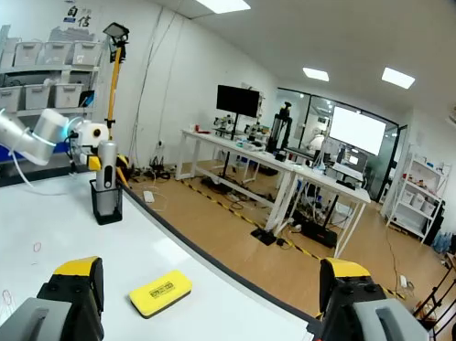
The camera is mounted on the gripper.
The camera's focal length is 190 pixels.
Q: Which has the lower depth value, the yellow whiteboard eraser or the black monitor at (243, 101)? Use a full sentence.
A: In the depth comparison of the yellow whiteboard eraser and the black monitor at (243, 101), the closer one is the yellow whiteboard eraser.
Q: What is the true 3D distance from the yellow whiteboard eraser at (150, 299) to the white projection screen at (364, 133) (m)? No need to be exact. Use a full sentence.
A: Going straight from the yellow whiteboard eraser at (150, 299) to the white projection screen at (364, 133) covers 2.15 metres.
